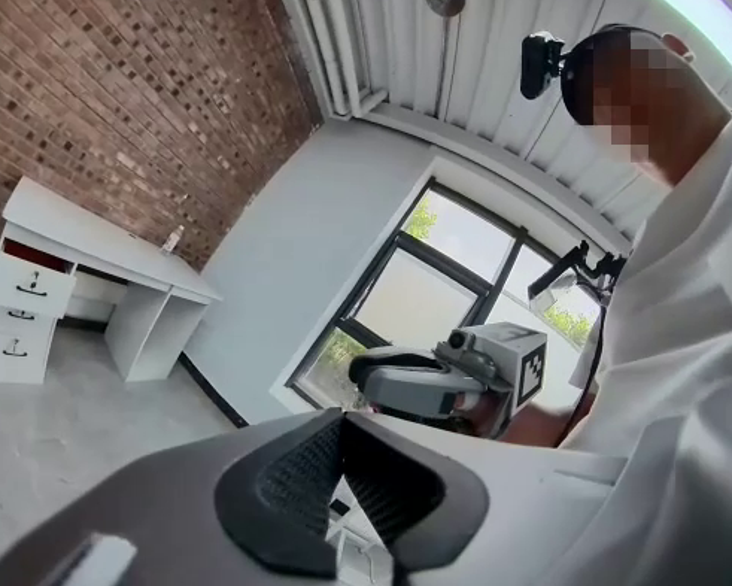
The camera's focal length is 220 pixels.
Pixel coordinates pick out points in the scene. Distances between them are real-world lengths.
| direct distance the spot at (515, 369)–the spot at (436, 407) | 8 cm |
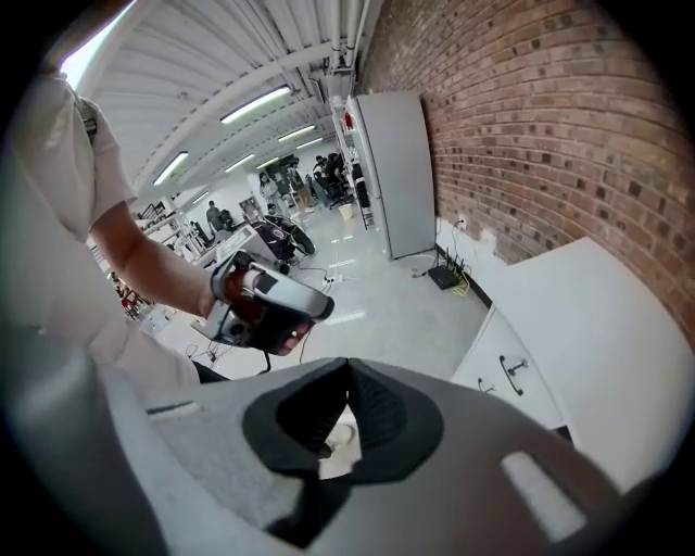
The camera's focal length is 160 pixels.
| direct distance the spot at (206, 193)–the spot at (248, 351) | 645 cm |
